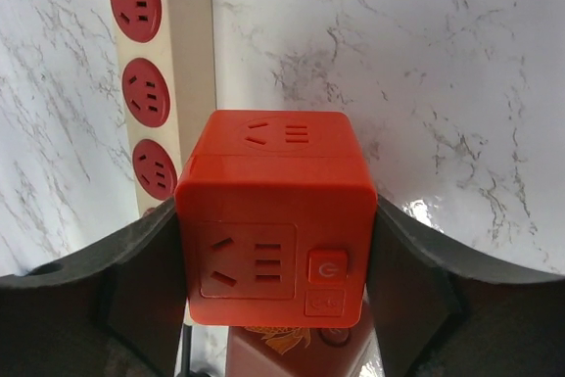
[request] The brighter red socket block at pixel (x=276, y=198) less wide than 3.7 centimeters? Answer yes or no.
[reply] no
[request] Give me the depth of the brighter red socket block at pixel (x=276, y=198).
[reply] 11.0 centimeters
